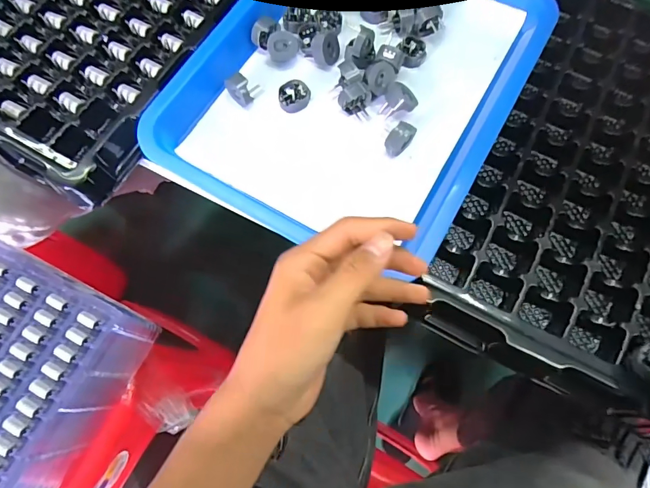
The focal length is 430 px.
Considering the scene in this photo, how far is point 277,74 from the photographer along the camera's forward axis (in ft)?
1.34

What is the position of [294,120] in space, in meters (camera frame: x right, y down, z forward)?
(-0.029, -0.114, 0.396)

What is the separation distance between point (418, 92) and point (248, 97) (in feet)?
0.51

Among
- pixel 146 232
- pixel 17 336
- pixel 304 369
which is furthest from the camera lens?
pixel 146 232

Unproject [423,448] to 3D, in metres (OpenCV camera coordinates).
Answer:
(0.181, 0.376, 0.795)

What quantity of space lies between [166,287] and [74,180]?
744 millimetres

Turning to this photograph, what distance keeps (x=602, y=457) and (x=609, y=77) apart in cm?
35.3

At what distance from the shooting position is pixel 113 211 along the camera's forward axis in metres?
1.11

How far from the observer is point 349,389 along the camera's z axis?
1.560 ft

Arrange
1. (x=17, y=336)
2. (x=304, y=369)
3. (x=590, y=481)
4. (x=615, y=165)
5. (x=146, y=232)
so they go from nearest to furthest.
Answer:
(x=304, y=369)
(x=615, y=165)
(x=590, y=481)
(x=17, y=336)
(x=146, y=232)

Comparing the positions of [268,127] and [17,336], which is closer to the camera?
[268,127]

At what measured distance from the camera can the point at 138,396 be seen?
55.6 centimetres

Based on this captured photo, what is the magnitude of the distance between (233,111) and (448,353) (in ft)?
2.66

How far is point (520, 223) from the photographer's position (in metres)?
0.36

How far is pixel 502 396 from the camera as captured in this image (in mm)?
600

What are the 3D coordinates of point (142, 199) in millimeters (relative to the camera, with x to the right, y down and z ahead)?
(-493, -119, 1141)

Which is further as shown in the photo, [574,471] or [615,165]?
[574,471]

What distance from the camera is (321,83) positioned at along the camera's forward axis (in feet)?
1.32

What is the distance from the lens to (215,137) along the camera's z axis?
0.39 metres

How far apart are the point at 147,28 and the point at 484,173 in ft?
1.11

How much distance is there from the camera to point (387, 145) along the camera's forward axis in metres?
0.37

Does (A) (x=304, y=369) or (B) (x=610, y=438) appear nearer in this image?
(A) (x=304, y=369)

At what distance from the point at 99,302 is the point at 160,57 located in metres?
0.27
